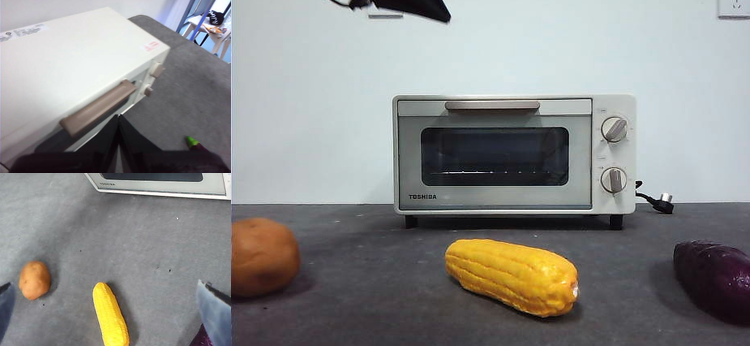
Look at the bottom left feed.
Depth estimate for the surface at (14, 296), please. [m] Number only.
0.124
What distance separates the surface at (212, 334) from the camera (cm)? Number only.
12.1
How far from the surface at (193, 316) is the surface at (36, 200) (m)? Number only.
0.548
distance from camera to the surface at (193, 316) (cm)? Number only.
43.7
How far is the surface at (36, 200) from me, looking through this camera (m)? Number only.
0.758
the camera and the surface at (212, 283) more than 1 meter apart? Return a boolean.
false
